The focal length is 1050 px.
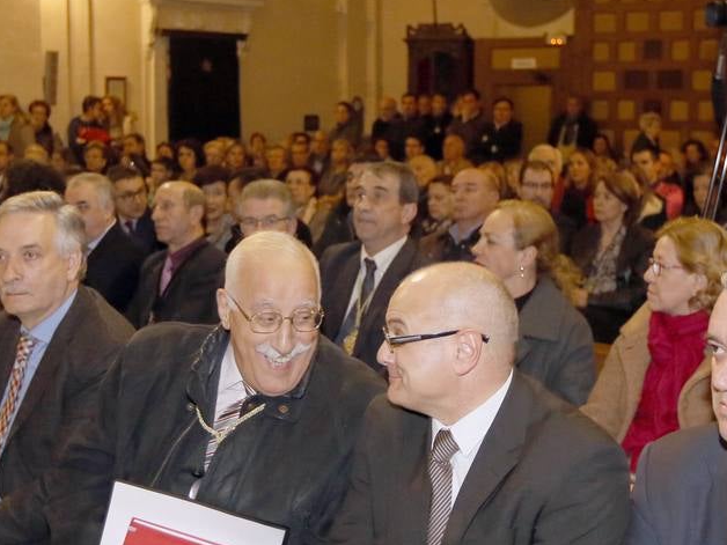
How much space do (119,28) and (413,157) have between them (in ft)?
16.9

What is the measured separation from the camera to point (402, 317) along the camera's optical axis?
184 cm

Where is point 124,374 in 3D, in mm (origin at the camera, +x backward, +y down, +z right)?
(-2345, 228, -541)

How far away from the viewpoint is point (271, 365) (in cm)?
217

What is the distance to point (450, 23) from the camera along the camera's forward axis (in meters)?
13.6

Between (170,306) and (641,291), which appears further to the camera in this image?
(641,291)

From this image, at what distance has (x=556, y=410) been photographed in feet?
6.16

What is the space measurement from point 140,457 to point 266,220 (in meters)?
1.75

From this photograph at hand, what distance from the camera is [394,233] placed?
3.82 metres

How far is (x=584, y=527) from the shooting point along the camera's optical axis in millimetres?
1753

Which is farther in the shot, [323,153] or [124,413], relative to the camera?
[323,153]

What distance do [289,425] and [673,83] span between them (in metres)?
10.2

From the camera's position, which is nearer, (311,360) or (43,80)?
(311,360)

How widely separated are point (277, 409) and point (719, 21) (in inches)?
94.4

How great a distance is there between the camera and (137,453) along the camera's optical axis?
231cm

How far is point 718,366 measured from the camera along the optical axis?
4.95ft

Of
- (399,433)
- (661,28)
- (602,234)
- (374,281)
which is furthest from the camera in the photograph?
(661,28)

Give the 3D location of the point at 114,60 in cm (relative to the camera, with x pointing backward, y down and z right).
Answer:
(-1158, -242, -285)

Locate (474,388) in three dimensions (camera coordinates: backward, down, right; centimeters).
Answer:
(-186, 20, 19)

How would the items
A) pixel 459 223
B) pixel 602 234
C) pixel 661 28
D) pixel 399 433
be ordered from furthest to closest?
pixel 661 28
pixel 602 234
pixel 459 223
pixel 399 433

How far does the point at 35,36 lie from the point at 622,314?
7374 mm

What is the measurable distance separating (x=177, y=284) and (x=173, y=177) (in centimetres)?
522

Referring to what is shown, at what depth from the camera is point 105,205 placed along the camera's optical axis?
4.36 metres
